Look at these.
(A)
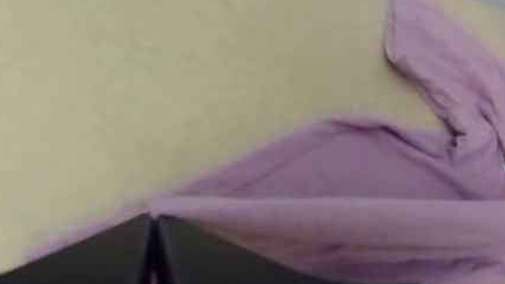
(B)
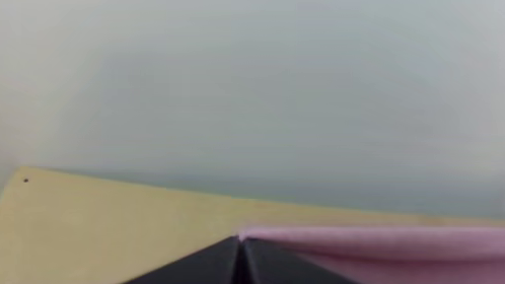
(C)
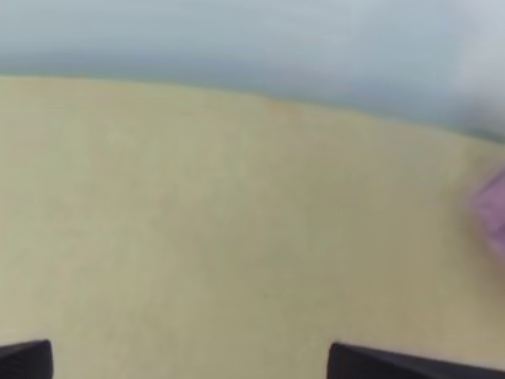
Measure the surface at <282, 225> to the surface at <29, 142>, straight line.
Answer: ~0.248 meters
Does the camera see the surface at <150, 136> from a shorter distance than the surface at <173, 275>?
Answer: no
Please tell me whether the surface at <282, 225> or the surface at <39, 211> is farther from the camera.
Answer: the surface at <282, 225>
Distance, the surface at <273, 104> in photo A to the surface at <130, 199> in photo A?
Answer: ~0.132 meters
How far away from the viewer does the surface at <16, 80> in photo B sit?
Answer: ~0.346 meters
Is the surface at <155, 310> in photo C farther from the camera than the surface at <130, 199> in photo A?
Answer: yes
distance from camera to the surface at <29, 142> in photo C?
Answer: ~0.390 meters
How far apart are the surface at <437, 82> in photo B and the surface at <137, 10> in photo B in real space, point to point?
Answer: ~0.359 meters
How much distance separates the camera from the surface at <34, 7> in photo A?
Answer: ~0.293 meters
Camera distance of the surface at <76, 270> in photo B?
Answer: ~0.310 meters
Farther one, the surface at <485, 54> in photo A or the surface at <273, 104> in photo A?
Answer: the surface at <485, 54> in photo A
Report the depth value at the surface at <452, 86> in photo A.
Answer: ~0.395 meters
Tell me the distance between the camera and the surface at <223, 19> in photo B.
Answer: ~0.337 meters
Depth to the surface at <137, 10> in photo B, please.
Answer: ~0.321 meters
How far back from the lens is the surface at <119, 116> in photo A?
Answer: ~0.276 meters
